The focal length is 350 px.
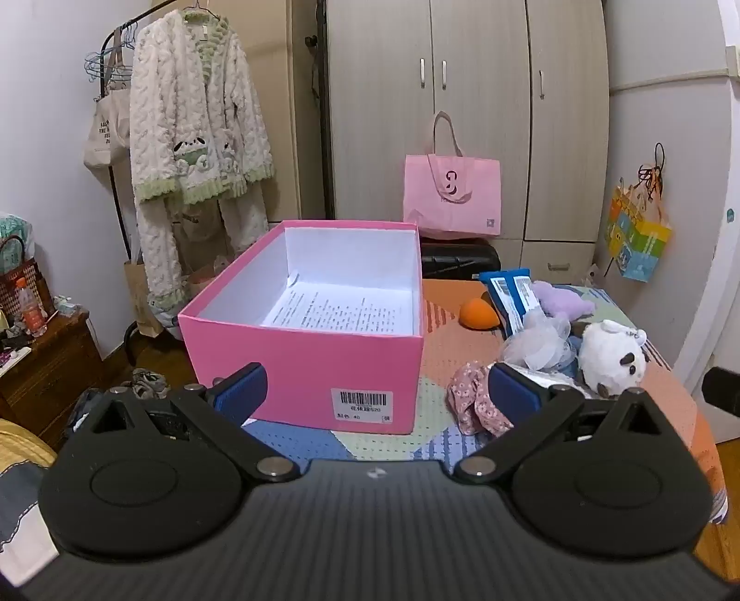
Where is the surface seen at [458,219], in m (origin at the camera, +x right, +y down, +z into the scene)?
(0.268, -0.209, 1.057)

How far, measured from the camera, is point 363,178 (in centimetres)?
116.7

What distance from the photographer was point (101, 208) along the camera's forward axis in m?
1.12

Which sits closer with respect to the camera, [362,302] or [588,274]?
[362,302]

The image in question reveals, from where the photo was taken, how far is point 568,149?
1.06 meters

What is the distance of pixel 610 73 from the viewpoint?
93.1cm

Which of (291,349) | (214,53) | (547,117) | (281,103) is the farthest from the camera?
(281,103)

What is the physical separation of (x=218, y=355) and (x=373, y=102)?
1.04m

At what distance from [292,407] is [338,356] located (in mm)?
78

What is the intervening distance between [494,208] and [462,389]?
34.50 inches

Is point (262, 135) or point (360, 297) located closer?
point (360, 297)

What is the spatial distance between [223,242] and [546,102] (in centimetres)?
139.6

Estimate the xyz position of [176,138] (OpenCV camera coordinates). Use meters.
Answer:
(-0.562, -0.421, 0.804)

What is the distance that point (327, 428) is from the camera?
0.962 ft

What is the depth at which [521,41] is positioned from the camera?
2.957 ft

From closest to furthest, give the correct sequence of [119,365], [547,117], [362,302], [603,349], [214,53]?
[603,349] < [362,302] < [214,53] < [547,117] < [119,365]

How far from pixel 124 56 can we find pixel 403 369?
5.074 ft

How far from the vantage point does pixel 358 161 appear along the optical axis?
1142 millimetres

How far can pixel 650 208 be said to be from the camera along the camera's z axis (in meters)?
0.76

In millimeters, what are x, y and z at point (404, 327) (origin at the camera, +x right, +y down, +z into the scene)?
(39, 53, 442)

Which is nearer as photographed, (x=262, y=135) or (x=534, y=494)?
(x=534, y=494)

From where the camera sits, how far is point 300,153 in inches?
50.06

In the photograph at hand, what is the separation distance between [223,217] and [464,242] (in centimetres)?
89.5
